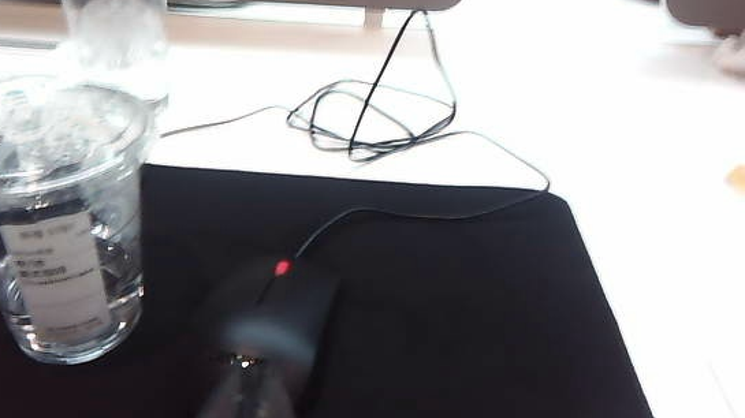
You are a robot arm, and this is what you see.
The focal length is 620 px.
Input: How far do I need to slide sideways to line up with the coffee cup at x=47, y=221 in cm? Just the number. Use signs: + is right.
Output: -9.7
Input: Check the distance from my fingertips to the mouse at x=268, y=318. [cm] Just the number.
Output: 18.3
Input: Advance the TCP 10 cm along its approach direction: would it remain short of the coffee cup at x=47, y=221? Write 1 for yes and 0 for no.
Output: 1
